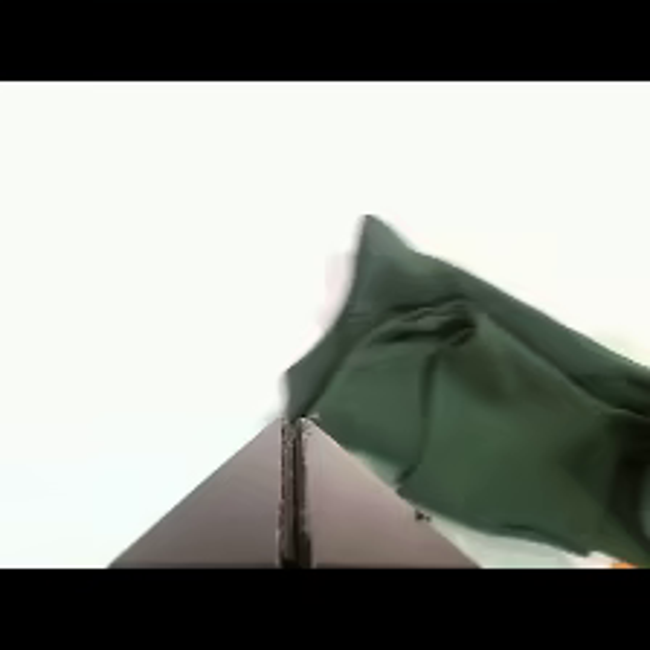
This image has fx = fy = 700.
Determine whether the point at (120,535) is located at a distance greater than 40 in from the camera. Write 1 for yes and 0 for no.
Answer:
0
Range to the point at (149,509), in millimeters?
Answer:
Around 414 mm
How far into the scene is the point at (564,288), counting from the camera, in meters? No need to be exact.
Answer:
Around 0.56 m
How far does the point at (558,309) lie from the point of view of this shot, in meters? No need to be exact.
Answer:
Around 0.55 m
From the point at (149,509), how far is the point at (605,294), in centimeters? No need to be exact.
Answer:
Around 40 cm
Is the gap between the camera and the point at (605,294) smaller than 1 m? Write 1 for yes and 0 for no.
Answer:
1
